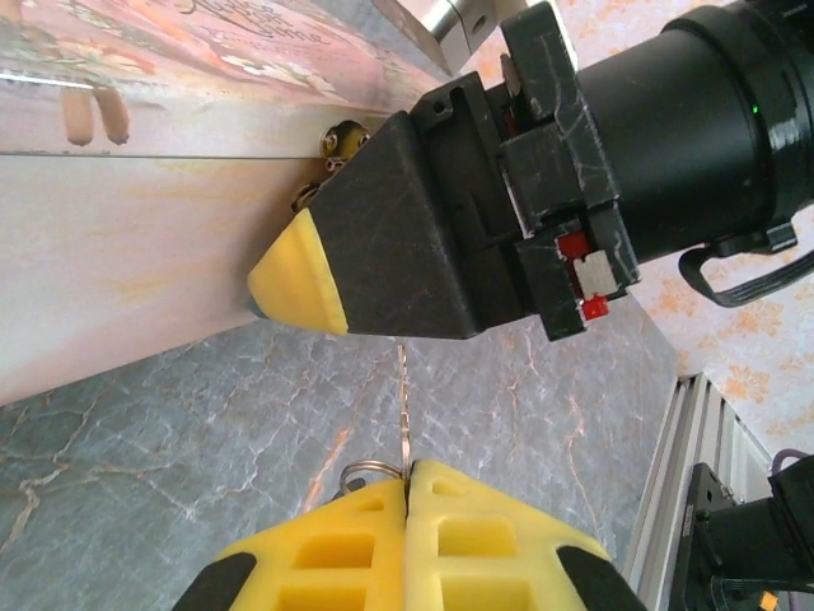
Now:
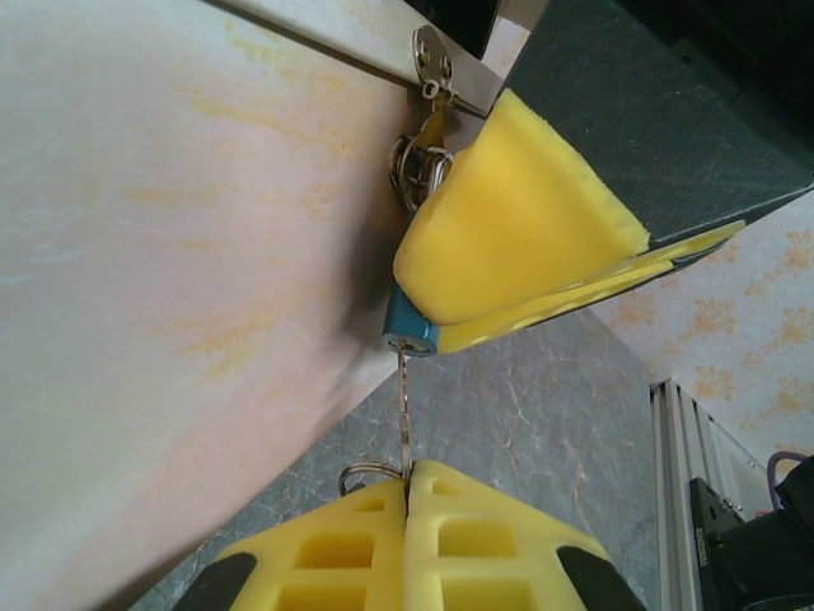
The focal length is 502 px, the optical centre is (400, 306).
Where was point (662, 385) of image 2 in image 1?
[692, 378]
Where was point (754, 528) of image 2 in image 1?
[743, 512]
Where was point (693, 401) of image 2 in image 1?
[722, 399]
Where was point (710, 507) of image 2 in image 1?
[708, 490]
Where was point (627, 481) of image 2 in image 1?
[626, 448]
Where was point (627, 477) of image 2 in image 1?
[627, 445]
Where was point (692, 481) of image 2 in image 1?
[697, 465]
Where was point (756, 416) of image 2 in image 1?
[785, 423]
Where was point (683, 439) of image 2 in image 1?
[699, 428]
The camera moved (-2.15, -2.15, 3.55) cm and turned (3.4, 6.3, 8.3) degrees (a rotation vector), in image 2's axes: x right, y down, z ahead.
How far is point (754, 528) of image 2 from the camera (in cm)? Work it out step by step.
In image 1: (743, 512)
Lens distortion: small
Without the rotation = (743, 512) rotated by (-3.4, -6.3, -8.3) degrees = (700, 486)
Parallax in x = 700 − 754 = -54 px
Pixels from centre = 700 − 400 = 300 px
Depth = (focal length × move right − pixels from centre × move ahead) ÷ parallax = (502 × (-2.15) − 300 × 3.55) ÷ (-54) = (-1079.3 − 1065) ÷ (-54) = -2144.3 ÷ (-54) = 39.7 cm
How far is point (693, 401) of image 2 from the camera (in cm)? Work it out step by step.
In image 1: (722, 399)
Lens distortion: small
Without the rotation = (722, 399) rotated by (-3.4, -6.3, -8.3) degrees = (663, 382)
Parallax in x = 663 − 693 = -30 px
Pixels from centre = 663 − 400 = 263 px
Depth = (focal length × move right − pixels from centre × move ahead) ÷ parallax = (502 × (-2.15) − 263 × 3.55) ÷ (-30) = (-1079.3 − 933.65) ÷ (-30) = -2012.95 ÷ (-30) = 67.1 cm
